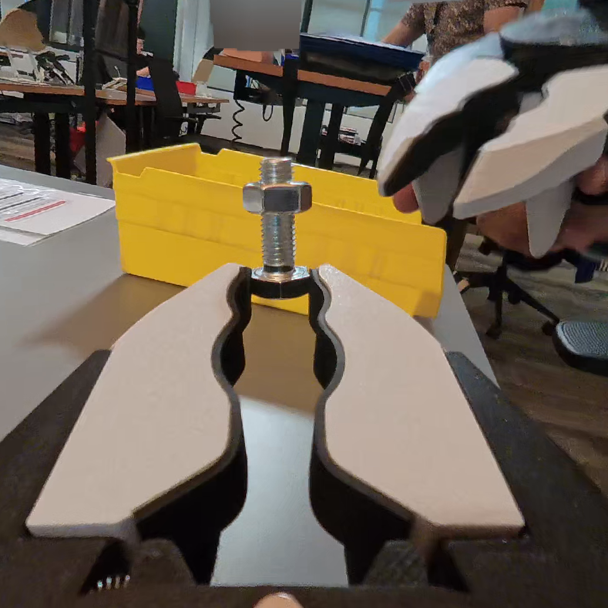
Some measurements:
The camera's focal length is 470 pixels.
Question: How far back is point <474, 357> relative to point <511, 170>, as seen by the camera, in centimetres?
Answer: Roughly 25.7 centimetres.

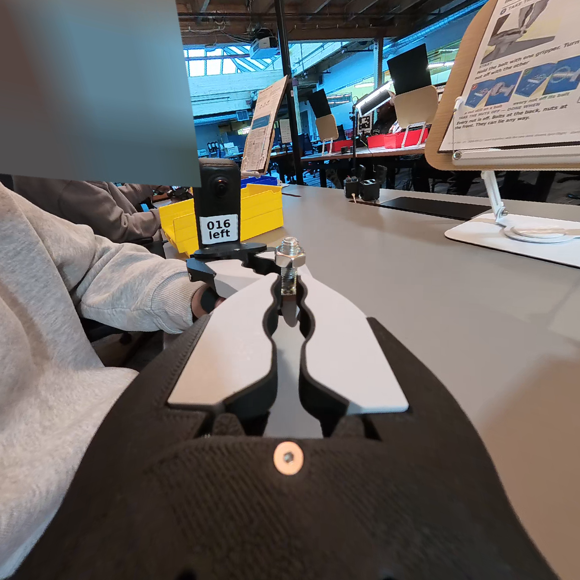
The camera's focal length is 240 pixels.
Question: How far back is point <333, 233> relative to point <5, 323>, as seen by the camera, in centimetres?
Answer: Roughly 37.2 centimetres.

